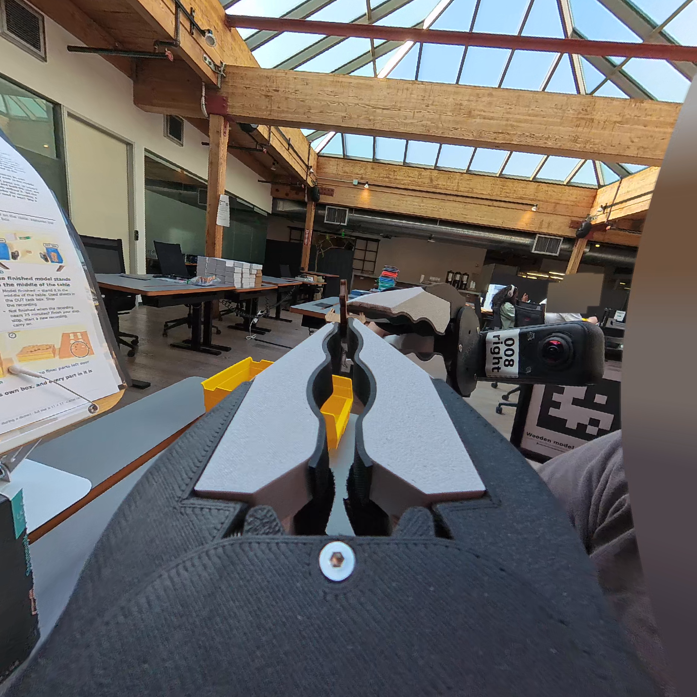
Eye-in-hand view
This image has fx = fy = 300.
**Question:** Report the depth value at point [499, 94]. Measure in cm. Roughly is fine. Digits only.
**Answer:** 361

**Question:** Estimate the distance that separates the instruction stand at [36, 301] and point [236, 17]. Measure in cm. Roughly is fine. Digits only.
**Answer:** 543

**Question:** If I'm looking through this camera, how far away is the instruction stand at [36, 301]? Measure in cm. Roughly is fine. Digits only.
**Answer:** 37

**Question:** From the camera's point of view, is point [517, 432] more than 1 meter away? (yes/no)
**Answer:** No

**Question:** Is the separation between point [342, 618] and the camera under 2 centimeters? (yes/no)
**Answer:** No

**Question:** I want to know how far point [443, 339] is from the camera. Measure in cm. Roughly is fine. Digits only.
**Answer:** 24

